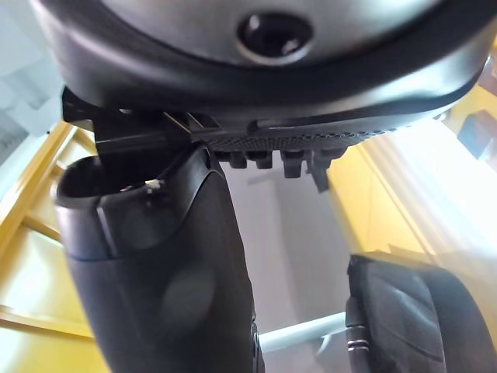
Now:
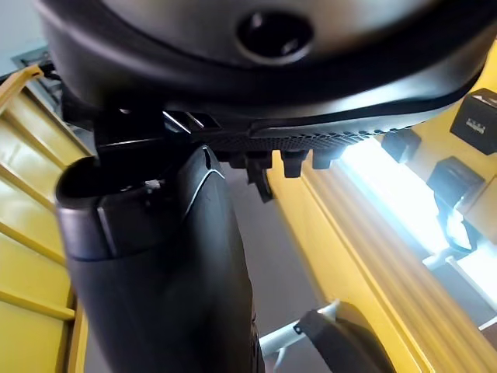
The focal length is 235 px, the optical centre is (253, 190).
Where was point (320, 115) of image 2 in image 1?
on the gripper
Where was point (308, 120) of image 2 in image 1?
on the gripper
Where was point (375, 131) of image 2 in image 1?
on the gripper
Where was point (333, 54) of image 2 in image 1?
on the gripper
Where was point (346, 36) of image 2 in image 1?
on the gripper
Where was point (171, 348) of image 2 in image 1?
on the gripper
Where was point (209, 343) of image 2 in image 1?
on the gripper
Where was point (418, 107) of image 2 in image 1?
on the gripper
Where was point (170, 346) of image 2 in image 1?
on the gripper
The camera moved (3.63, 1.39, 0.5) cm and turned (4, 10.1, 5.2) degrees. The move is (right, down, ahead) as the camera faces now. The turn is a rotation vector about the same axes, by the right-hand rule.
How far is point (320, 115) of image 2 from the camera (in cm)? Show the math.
Same point in image 1: it moves with the camera, so can't triangulate
Depth by eye: about 6.0 cm
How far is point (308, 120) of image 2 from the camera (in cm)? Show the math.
Same point in image 1: it moves with the camera, so can't triangulate
Depth by eye: about 6.2 cm
